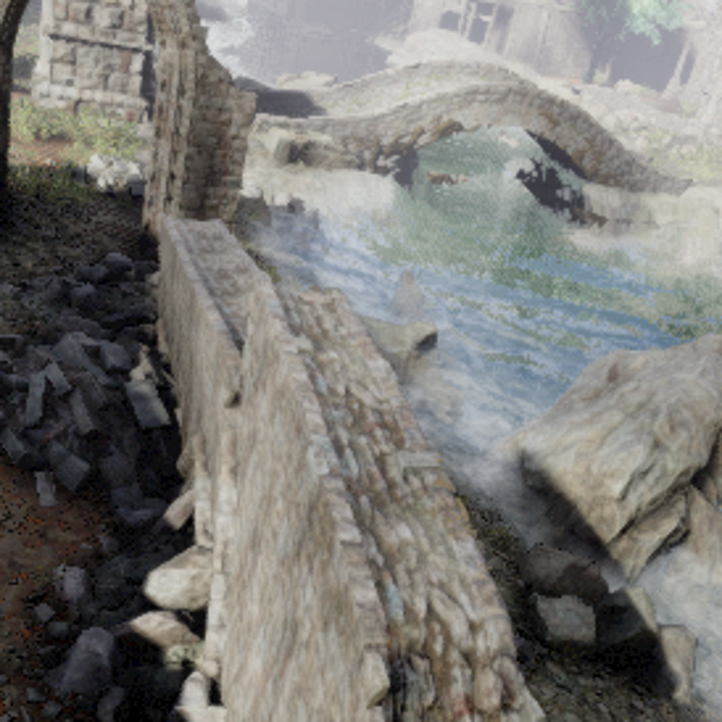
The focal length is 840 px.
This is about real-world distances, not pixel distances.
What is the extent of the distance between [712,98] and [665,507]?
113 ft

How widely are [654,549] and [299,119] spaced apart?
69.7 feet

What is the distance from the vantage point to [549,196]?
36.1 meters

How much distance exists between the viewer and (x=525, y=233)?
31.3m

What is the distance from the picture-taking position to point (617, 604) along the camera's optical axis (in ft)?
33.7

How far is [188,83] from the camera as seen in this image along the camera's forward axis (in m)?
15.2

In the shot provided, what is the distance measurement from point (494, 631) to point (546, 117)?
3056 cm

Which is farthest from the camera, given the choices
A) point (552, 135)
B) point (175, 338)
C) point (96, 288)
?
point (552, 135)

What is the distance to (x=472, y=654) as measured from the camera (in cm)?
432

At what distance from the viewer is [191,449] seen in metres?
9.00

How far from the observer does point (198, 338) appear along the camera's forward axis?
365 inches

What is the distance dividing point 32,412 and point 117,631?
3813mm

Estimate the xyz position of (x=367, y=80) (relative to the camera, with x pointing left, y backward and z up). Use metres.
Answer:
(-0.32, -32.89, 11.35)

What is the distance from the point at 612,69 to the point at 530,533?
60283mm

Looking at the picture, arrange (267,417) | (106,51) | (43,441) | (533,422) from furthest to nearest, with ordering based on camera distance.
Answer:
(106,51) > (533,422) > (43,441) > (267,417)

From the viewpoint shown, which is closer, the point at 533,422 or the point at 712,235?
the point at 533,422

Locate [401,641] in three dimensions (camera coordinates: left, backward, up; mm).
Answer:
(-211, -4235, -1332)

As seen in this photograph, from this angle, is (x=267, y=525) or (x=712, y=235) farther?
(x=712, y=235)

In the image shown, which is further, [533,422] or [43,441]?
[533,422]

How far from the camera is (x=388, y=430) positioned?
5.72m

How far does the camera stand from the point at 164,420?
10.4m

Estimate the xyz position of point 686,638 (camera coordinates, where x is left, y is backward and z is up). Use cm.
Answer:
(-394, -1035, -329)

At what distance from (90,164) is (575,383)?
500 inches
